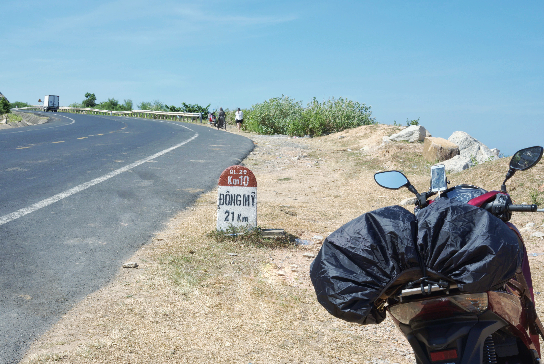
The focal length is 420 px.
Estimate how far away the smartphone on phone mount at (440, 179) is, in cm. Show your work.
Opposite edges: (436, 164), (439, 195)
Real size ≈ 17.7 cm
Apparent size = √((439 - 436)² + (195 - 164)²) = 31 px
Depth = focal length · real size / apparent size = 420 · 17.7 / 31 = 239.8 cm
